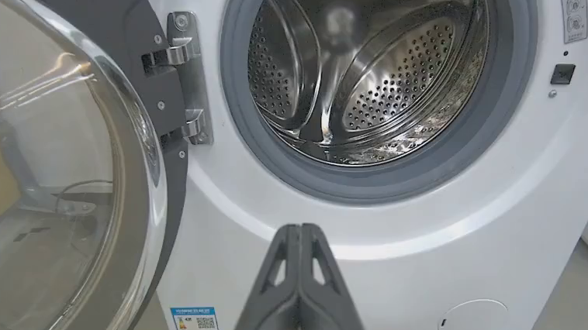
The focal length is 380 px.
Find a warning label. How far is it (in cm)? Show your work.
Location: (195, 320)
Edges: (176, 329), (218, 328)
Span in the image = √((218 − 176)² + (329 − 328)²) = 42 px
Actual span ≈ 6.6 cm
Distance = focal length × actual span ÷ span in the image = 380 × 6.6 ÷ 42 = 59.7 cm
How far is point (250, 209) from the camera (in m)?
0.497
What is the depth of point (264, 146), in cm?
45.1
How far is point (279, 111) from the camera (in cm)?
79.6
